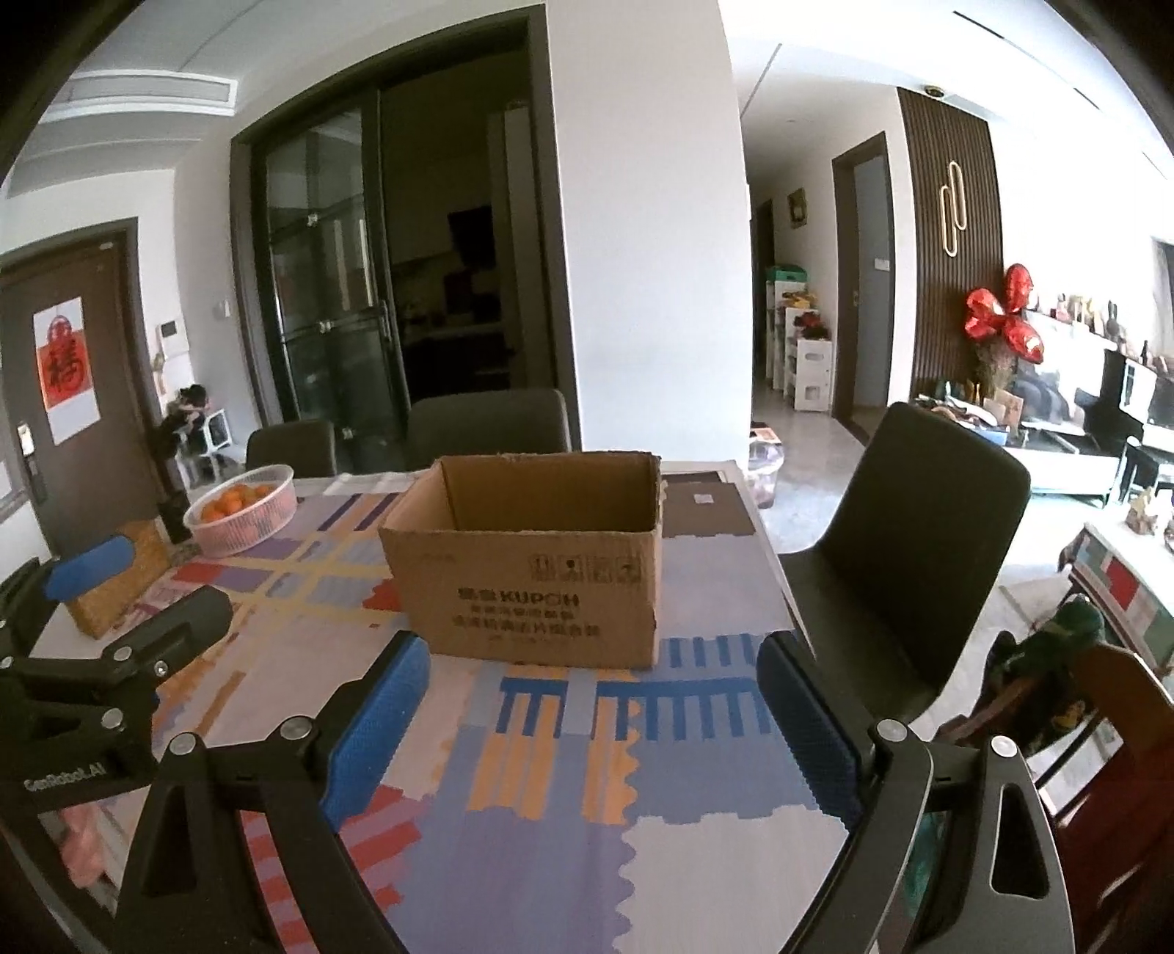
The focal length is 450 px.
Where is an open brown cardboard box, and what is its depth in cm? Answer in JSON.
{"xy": [529, 588], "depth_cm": 35.0}
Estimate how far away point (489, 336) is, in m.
1.718
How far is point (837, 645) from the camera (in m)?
0.657
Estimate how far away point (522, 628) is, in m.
0.376
